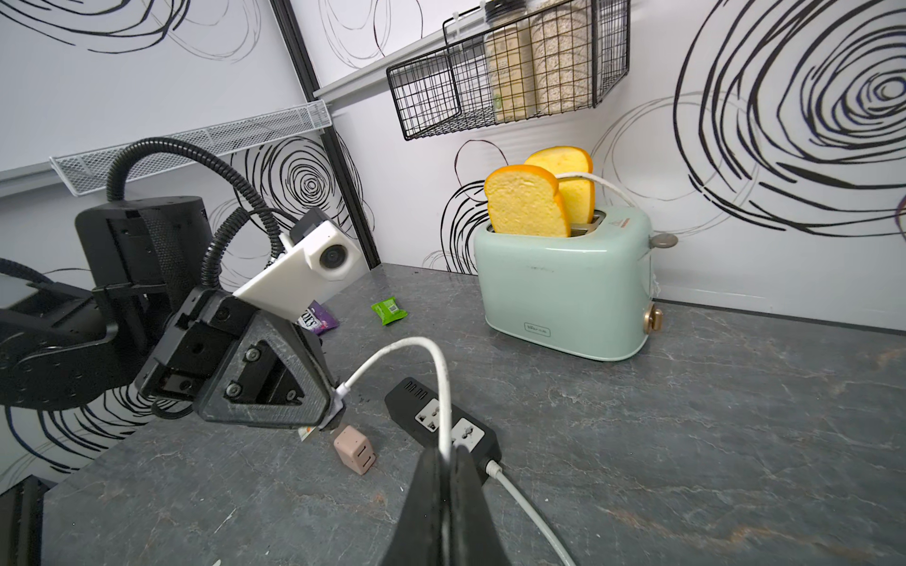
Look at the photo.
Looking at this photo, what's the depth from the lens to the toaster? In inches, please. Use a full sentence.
The distance from the camera to the toaster is 15.1 inches.
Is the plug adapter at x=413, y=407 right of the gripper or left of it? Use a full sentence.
The plug adapter at x=413, y=407 is positioned to the gripper's left.
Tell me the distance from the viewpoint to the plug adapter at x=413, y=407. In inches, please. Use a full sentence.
From the viewpoint of this photo, the plug adapter at x=413, y=407 is 15.5 inches away.
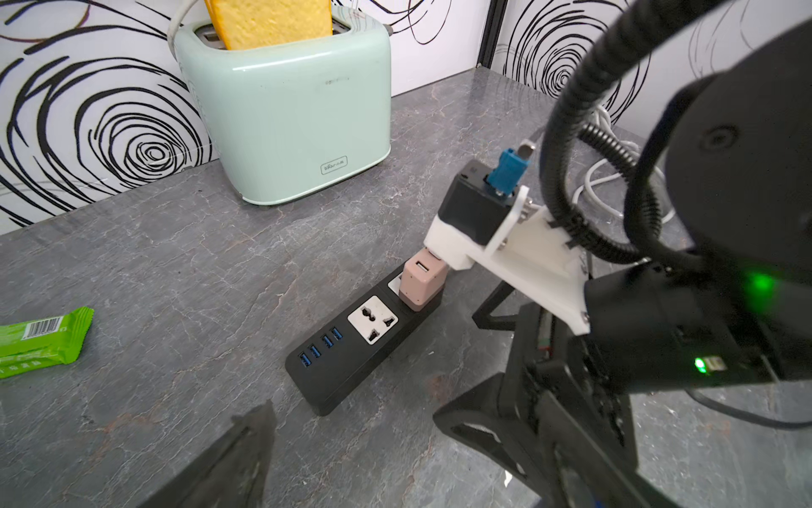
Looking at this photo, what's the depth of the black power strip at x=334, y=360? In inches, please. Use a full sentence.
The distance from the camera to the black power strip is 9.1 inches.
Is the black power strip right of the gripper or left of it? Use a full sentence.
The black power strip is positioned to the gripper's left.
